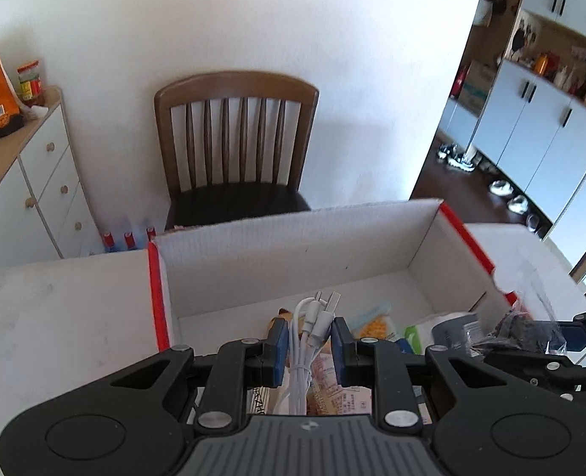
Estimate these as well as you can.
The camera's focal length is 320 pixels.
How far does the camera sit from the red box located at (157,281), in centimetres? The camera is 20 centimeters from the red box located at (157,281).
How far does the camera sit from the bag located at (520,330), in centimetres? The camera is 14 centimeters from the bag located at (520,330).
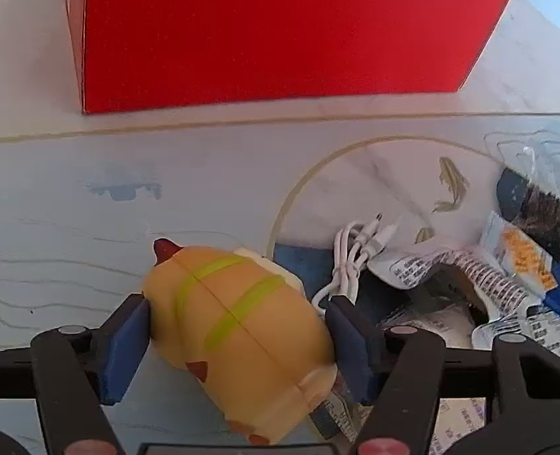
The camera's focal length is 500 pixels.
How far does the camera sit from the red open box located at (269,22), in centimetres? The camera is 25 centimeters from the red open box located at (269,22).
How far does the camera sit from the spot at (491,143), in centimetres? The camera is 34 centimeters from the spot at (491,143).
